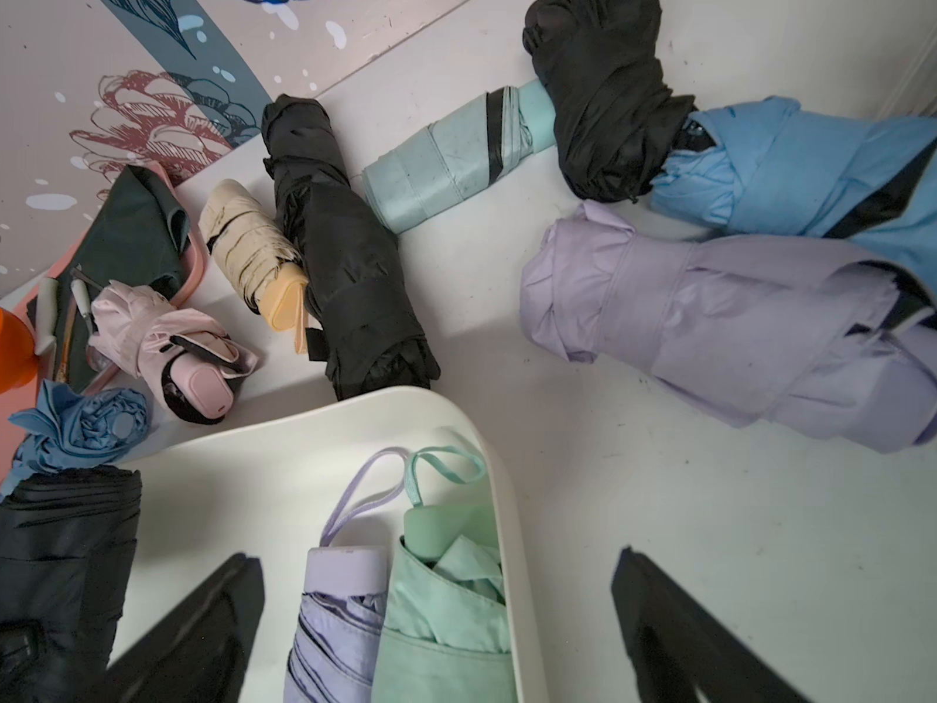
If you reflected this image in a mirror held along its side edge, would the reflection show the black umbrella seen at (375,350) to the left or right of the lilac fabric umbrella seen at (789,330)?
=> right
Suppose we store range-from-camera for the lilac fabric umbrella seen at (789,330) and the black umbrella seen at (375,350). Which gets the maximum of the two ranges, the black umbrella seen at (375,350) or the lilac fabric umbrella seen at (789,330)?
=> the black umbrella
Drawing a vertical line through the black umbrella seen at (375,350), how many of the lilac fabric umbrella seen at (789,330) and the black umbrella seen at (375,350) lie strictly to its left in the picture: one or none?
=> none
